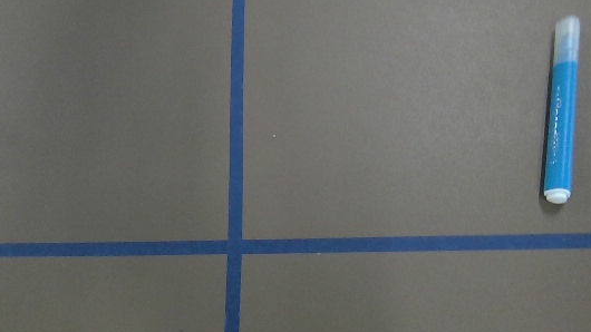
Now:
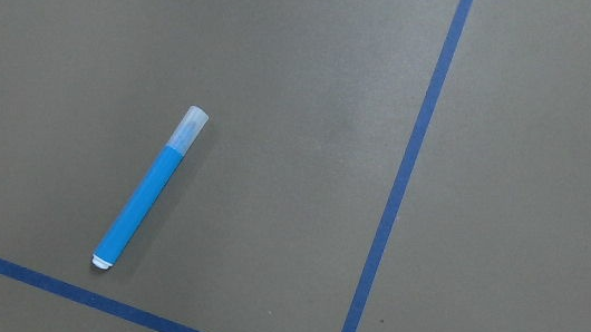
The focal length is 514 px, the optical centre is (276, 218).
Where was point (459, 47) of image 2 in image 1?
out of view
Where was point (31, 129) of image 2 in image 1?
[414, 106]
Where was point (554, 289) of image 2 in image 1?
out of view
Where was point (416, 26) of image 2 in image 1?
out of view
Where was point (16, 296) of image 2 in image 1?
[485, 267]
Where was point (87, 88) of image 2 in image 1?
[445, 50]
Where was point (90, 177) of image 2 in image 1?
[494, 126]
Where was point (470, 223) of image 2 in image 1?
out of view
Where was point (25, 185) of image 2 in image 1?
[436, 158]
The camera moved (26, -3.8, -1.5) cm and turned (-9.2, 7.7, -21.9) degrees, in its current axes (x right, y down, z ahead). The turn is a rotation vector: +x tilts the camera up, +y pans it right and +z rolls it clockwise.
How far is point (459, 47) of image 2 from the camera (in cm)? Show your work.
Match in image 1: out of view, so can't triangulate
Depth: about 40.9 cm
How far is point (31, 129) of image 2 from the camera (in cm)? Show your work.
Match in image 1: (414, 106)
Lens distortion: small
Without the rotation = (414, 106) rotated by (9.2, -7.7, 21.9) degrees = (395, 71)
Disparity in x = 395 - 31 = 364 px
Pixels from centre = 395 - 276 = 119 px
Depth = (focal length * move right - pixels from centre * move ahead) / disparity = (514 * 26 - 119 * (-1.5)) / 364 = (13364 - (-178.5)) / 364 = 13542.5 / 364 = 37.2 cm
